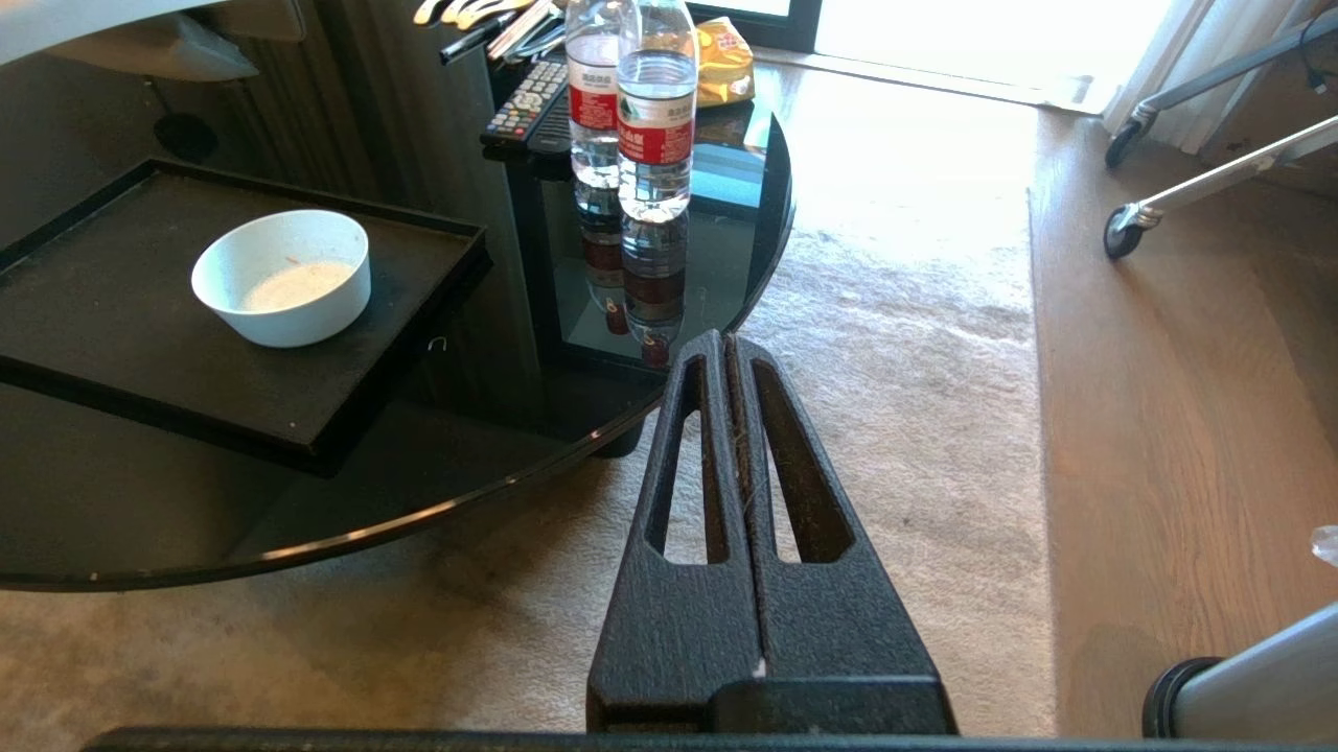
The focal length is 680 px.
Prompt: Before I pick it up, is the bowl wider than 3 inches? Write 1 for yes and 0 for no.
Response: 1

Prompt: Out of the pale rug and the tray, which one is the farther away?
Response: The pale rug sits farther back.

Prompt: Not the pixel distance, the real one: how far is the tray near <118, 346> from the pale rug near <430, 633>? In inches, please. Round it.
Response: It comes to 18 inches.

